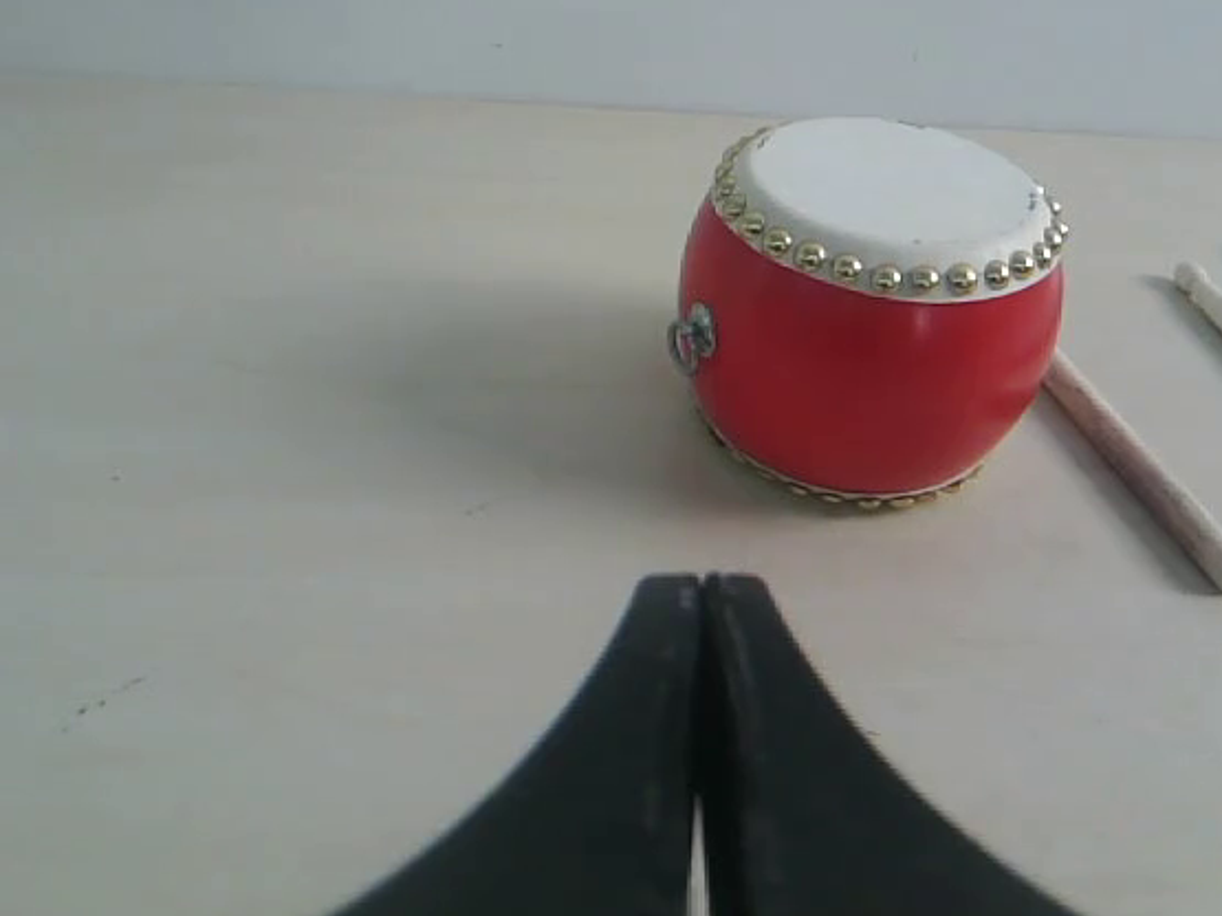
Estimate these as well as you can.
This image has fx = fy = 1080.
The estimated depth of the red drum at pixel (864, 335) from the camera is 345 millimeters.
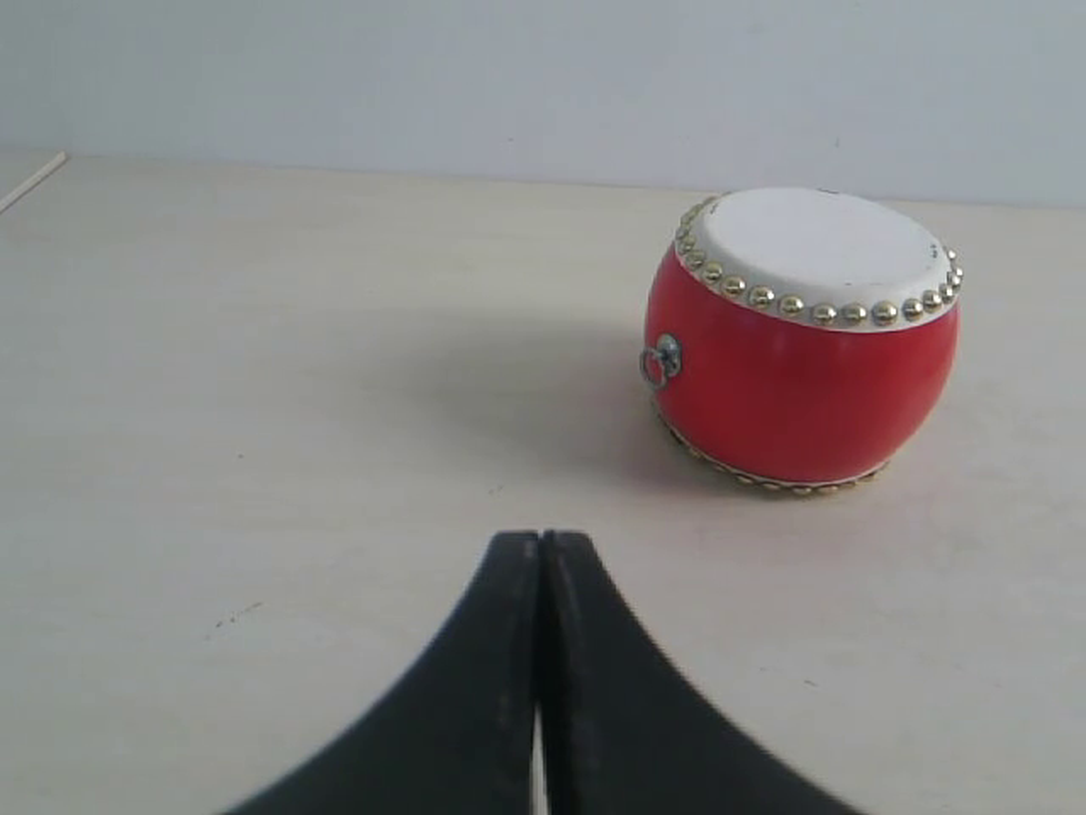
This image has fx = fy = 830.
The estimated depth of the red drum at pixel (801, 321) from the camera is 332 millimeters.
